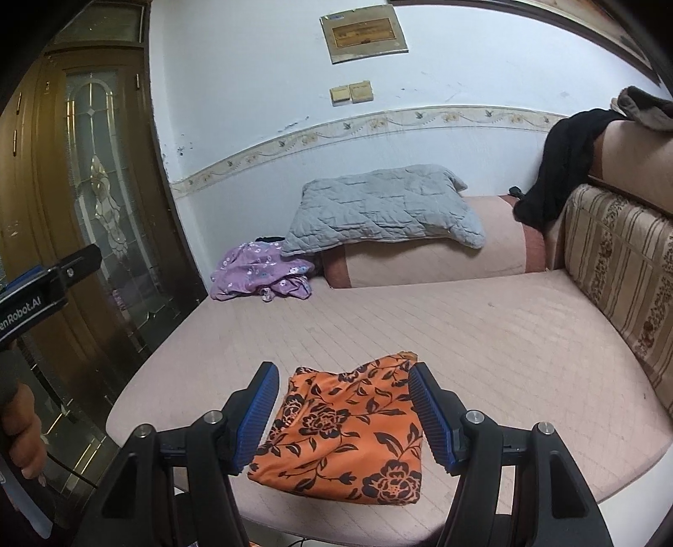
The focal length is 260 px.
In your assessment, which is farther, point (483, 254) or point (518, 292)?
point (483, 254)

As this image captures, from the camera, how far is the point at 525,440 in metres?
0.063

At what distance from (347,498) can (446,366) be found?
1.076 feet

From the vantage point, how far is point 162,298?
1117 mm

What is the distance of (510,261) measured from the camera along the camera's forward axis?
72.7cm

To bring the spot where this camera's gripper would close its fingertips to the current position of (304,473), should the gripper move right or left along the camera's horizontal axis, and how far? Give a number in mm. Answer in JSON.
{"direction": "left", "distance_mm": 49}

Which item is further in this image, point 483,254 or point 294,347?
point 483,254

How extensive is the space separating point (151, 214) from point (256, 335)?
96.6 centimetres

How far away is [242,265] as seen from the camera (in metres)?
0.977

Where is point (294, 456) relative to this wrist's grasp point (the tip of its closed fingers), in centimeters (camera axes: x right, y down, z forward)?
(-6.6, 18.6, 17.5)

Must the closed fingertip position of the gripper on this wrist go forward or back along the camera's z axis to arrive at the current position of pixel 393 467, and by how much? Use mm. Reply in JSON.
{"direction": "forward", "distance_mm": 146}

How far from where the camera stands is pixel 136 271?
96.4cm

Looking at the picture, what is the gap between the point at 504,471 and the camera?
257 mm

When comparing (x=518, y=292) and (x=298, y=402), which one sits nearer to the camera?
(x=298, y=402)

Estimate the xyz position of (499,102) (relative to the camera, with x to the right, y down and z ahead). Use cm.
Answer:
(66.1, -80.3, 69.3)

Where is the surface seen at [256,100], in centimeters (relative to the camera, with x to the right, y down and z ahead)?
(-39.4, -90.9, 90.2)

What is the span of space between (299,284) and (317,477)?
65.4 centimetres

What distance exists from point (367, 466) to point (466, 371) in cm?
28.6

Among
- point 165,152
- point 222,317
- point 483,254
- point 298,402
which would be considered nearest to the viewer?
point 298,402

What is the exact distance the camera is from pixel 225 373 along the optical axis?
58.4 cm

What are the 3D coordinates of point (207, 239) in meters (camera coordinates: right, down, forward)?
(-0.779, -0.331, 1.348)

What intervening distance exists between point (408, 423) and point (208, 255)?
4.791 feet

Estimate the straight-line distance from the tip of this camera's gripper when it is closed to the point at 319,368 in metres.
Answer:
0.447

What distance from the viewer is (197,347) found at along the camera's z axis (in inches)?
28.10

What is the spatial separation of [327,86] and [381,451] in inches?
48.12

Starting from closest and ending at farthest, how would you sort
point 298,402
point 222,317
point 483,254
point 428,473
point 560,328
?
point 428,473, point 298,402, point 560,328, point 483,254, point 222,317

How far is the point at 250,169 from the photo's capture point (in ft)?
3.568
